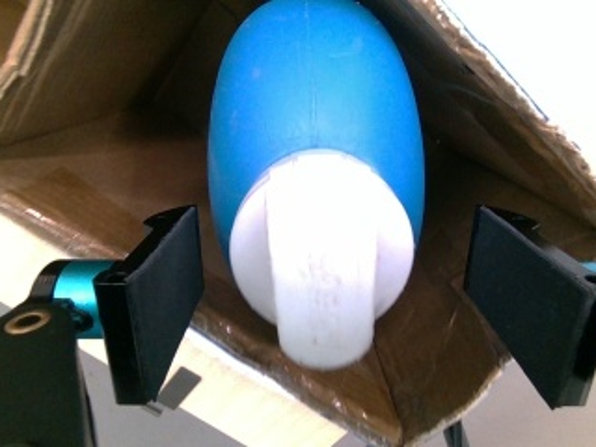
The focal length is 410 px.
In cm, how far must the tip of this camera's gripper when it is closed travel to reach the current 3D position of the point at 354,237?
6.1

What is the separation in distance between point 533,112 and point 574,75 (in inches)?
7.86

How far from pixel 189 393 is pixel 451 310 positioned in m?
0.259

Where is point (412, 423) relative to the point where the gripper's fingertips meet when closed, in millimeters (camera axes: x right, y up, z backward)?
(27, -58, -18)

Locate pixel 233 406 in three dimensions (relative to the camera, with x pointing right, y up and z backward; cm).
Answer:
(-5.3, -15.3, -33.6)

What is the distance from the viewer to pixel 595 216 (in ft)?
0.304

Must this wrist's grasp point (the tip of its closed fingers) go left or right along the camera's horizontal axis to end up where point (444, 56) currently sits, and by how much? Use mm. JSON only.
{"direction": "right", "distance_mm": 26}

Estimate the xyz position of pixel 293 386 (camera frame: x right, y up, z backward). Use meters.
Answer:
(-0.001, -0.048, -0.119)

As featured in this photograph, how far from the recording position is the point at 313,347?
63 millimetres

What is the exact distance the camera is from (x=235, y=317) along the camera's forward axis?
0.331ft

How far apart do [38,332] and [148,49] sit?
0.140m

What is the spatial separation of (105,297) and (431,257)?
0.141 m

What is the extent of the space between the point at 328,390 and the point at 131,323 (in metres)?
0.077

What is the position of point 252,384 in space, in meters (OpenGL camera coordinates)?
(-0.037, -0.131, -0.327)

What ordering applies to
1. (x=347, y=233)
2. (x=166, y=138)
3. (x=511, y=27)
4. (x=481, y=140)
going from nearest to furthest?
(x=347, y=233) < (x=481, y=140) < (x=166, y=138) < (x=511, y=27)

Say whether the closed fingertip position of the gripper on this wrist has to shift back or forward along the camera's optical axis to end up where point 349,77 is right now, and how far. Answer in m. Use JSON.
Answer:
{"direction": "back", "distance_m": 0.041}

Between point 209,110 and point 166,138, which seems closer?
point 166,138

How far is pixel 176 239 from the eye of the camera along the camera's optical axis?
8.4cm

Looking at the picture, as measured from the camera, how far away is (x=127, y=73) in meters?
0.162

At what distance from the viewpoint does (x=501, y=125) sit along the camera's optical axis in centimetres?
11.2

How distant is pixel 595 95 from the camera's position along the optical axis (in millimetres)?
246

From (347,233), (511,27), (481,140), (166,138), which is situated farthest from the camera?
(511,27)

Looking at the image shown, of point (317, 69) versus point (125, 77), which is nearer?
point (317, 69)

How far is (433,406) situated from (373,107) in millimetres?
103

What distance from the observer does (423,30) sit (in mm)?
83

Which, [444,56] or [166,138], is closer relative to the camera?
[444,56]

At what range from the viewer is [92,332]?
0.072m
